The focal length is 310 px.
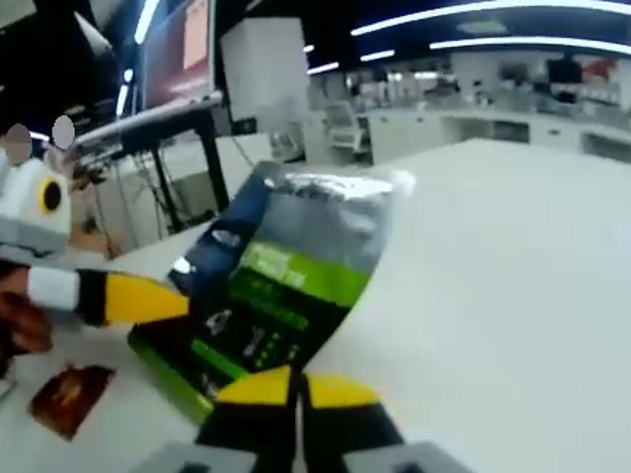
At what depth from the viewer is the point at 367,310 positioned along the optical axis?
0.20 metres

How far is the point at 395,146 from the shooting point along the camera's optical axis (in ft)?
9.00

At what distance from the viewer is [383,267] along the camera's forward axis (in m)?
0.25

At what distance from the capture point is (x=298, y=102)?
434.9 cm

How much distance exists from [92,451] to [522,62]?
5.69 m

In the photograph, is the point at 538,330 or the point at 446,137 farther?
the point at 446,137

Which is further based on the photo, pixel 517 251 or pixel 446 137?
pixel 446 137

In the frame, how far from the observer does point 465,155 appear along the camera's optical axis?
61.1 centimetres

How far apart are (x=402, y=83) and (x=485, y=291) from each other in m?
5.17

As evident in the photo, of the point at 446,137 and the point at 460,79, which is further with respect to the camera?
the point at 460,79

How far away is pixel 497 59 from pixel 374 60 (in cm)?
219.0

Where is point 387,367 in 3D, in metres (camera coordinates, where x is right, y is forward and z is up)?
(0.040, 0.154, -0.071)

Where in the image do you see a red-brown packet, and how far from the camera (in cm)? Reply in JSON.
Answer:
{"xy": [72, 394], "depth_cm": 13.4}

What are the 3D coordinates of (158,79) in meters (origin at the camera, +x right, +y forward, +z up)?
(-0.353, 0.567, 0.362)

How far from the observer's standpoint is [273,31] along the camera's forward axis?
392.8cm

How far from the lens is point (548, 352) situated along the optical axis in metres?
0.13

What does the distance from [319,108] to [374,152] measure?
1222 millimetres

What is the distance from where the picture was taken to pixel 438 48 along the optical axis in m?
4.15
